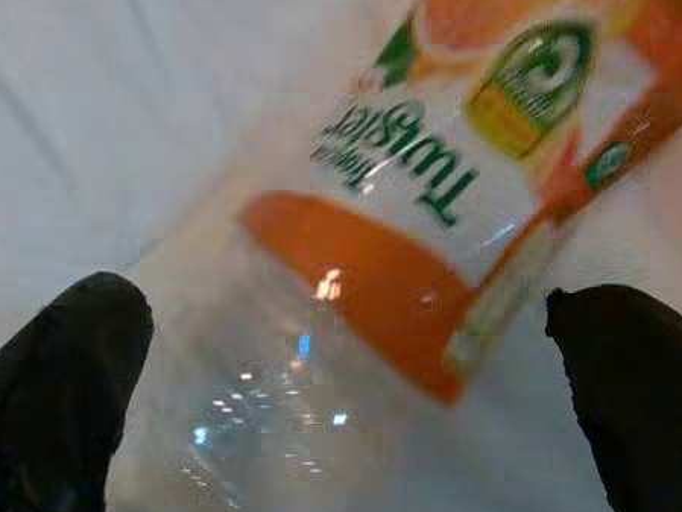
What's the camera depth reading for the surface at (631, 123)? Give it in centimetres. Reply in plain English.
That's 10.2 cm.
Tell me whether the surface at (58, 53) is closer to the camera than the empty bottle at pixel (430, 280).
no
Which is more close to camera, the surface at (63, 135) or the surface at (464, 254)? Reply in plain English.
The surface at (464, 254) sits closer.
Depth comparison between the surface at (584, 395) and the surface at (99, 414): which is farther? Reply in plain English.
The surface at (584, 395) is farther.
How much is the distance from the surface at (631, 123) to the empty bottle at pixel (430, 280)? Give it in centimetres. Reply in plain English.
My estimate is 4.1 cm.
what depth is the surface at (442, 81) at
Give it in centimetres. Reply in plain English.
It's roughly 10.3 cm from the lens.
